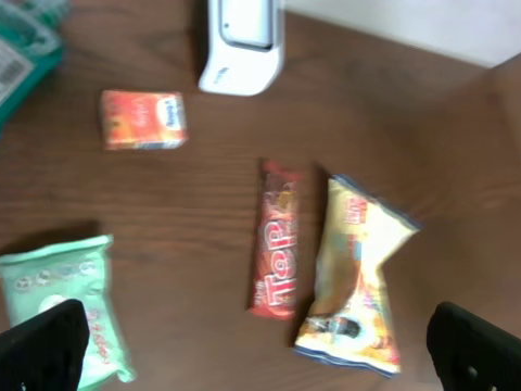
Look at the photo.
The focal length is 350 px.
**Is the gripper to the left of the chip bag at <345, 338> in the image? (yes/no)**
Yes.

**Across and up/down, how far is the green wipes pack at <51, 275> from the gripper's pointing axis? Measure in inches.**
Left by 6.2 inches and down by 4.1 inches.

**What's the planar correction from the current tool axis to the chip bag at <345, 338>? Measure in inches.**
Right by 4.0 inches and down by 9.5 inches.

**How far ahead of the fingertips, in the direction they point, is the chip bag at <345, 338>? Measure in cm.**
21.1 centimetres.

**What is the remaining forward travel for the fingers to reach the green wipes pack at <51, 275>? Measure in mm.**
147 millimetres.

